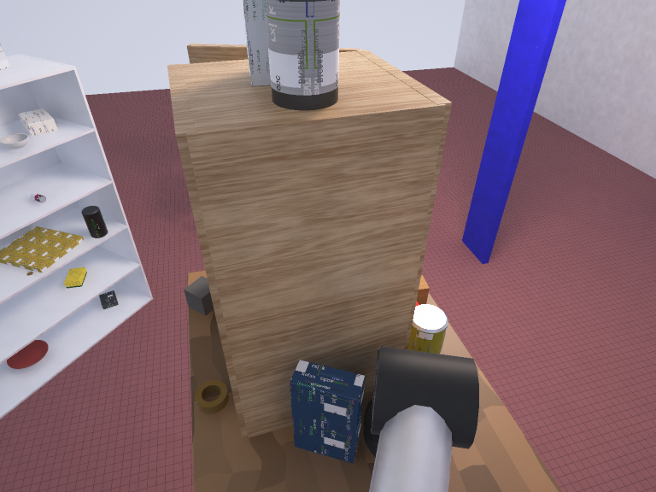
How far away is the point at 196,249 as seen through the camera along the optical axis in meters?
2.451

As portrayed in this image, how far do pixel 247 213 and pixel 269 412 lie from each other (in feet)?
1.185

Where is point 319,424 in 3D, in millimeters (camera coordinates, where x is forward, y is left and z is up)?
(611, 12, -252)

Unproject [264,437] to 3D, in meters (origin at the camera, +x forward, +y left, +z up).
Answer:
(0.684, 0.101, -0.303)

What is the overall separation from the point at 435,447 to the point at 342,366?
0.265 m

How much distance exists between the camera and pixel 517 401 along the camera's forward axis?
5.543 feet

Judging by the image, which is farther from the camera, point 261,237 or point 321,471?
point 321,471

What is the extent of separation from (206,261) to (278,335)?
15.5 cm

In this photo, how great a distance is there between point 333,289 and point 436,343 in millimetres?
269

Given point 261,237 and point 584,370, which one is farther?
point 584,370

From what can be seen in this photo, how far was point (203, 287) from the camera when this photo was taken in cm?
88.7

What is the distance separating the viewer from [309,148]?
42.3 centimetres

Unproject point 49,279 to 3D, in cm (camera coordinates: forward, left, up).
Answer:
(190.9, 122.6, -14.8)

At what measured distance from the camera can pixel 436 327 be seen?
707 millimetres

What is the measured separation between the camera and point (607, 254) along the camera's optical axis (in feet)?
7.976

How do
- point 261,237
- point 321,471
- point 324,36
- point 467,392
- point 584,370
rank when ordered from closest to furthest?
point 324,36, point 467,392, point 261,237, point 321,471, point 584,370

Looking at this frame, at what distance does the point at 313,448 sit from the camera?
2.158 ft

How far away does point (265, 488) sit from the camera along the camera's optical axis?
2.046 ft

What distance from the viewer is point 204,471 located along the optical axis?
642 mm

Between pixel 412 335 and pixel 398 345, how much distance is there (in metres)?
0.071

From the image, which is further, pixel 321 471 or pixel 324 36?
pixel 321 471

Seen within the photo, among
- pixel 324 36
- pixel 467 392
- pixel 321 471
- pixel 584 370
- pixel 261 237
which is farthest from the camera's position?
pixel 584 370

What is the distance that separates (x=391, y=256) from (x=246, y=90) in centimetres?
26.0
